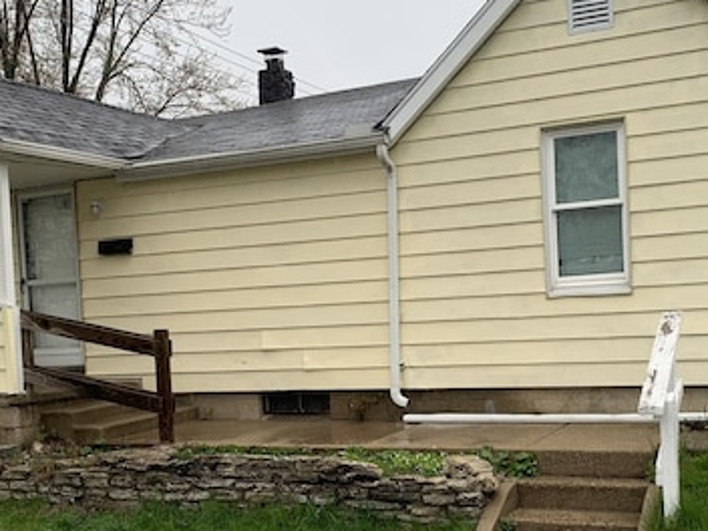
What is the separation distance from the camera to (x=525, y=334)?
8.53 metres

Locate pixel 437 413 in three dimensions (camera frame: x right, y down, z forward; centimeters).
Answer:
(82, 145, 896)

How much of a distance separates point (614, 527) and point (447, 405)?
124 inches

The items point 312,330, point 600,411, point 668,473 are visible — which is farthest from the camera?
point 312,330

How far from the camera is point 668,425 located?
19.2 feet

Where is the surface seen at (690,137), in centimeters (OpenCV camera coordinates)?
(291, -110, 791)

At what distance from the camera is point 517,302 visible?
28.2ft

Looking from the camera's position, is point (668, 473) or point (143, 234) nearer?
point (668, 473)

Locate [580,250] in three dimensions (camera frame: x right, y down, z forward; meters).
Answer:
(2.08, -0.14, 8.42)

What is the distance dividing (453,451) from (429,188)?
9.41ft

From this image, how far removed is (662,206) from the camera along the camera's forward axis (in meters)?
7.98

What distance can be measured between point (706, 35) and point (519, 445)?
3866mm

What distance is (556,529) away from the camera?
20.0 feet

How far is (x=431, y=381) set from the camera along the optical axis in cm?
899

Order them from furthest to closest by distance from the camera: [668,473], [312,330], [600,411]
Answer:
[312,330] > [600,411] > [668,473]

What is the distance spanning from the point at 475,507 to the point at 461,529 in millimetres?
191

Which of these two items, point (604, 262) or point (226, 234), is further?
point (226, 234)

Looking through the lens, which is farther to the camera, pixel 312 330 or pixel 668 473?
pixel 312 330

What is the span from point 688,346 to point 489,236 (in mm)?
2099

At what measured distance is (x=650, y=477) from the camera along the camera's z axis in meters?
6.41

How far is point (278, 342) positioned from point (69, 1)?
18.7m

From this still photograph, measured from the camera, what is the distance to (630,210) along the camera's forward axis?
8106 mm

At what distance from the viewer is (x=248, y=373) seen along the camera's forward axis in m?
10.0
